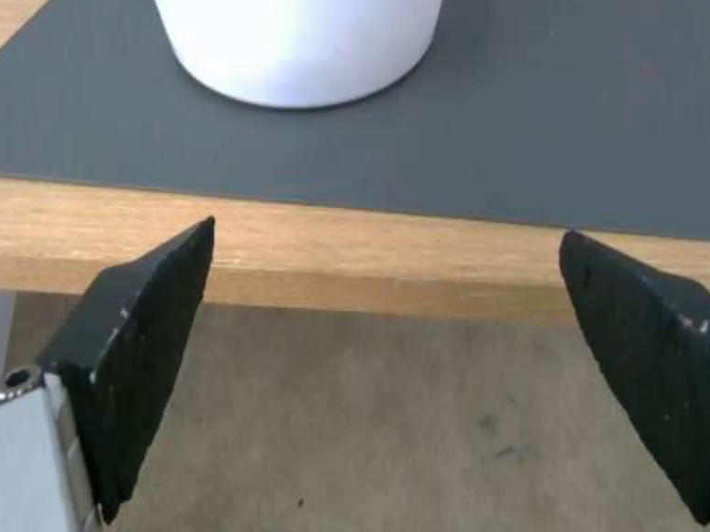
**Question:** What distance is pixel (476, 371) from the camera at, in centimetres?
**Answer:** approximately 106.0 centimetres

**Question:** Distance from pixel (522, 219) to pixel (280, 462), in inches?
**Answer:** approximately 32.3 inches

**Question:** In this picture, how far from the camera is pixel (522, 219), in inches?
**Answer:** approximately 9.3 inches

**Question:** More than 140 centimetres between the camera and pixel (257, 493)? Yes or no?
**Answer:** no

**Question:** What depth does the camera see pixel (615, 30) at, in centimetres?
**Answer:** approximately 35.3 centimetres

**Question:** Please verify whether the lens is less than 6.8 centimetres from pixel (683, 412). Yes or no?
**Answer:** no

